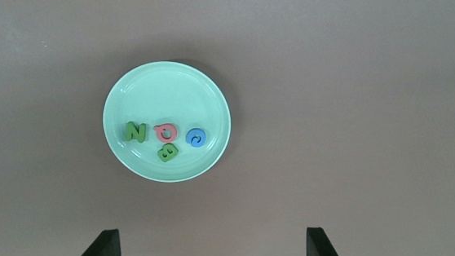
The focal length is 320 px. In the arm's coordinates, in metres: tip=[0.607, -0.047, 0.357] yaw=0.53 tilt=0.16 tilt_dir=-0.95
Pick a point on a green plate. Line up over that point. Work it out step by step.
Green plate: pixel (159, 93)
Spot straight below the gripper: (221, 98)
Error right in the picture ≈ -0.099 m
Error up in the picture ≈ 0.006 m
Picture right, in the arm's axes = (cos(yaw), sin(yaw)) = (cos(0.53), sin(0.53)) = (0.863, 0.506)
Picture up, in the arm's axes = (-sin(yaw), cos(yaw)) = (-0.506, 0.863)
Move = error right · picture right + error up · picture up = -0.099 · (0.863, 0.506) + 0.006 · (-0.506, 0.863) = (-0.088, -0.045) m
Goal = tip + move = (0.607, -0.047) + (-0.088, -0.045) = (0.519, -0.092) m
Distance to move = √((-0.088)² + (-0.045)²) = 0.099 m
Lined up to begin with (within 0.02 m)? 0.099 ≥ 0.02, so no
